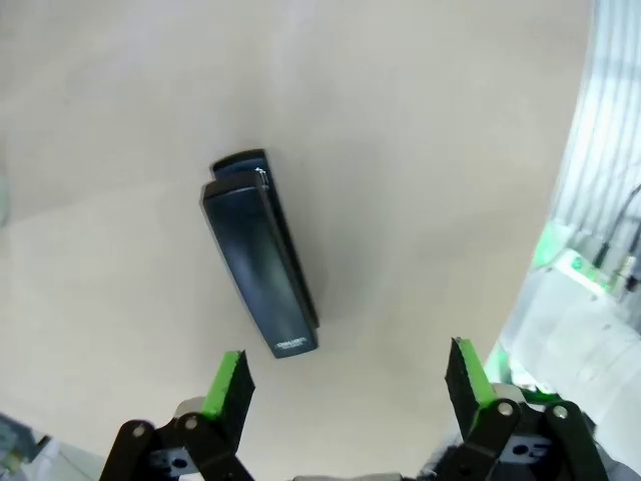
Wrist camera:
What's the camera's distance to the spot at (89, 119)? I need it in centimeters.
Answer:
18.3 cm
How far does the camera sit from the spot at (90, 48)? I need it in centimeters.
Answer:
16.7 cm
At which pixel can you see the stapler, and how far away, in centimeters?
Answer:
(260, 262), 17.0 cm
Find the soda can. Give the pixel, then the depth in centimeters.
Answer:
soda can not visible
